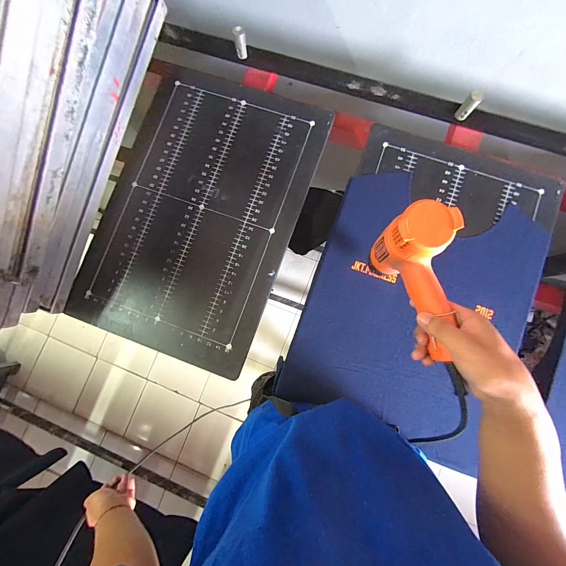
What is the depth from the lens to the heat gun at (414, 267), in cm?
33.9
